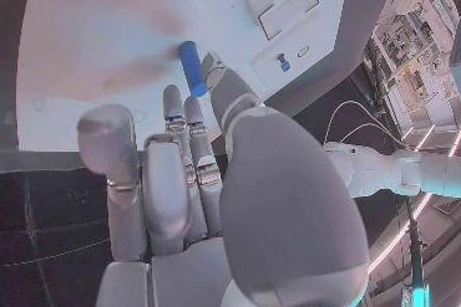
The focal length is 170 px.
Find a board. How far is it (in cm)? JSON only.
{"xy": [107, 1], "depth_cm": 7.8}
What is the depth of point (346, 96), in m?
0.69
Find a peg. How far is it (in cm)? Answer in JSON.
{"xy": [192, 68], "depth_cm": 12.9}
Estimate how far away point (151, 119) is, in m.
0.22
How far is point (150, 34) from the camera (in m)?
0.12
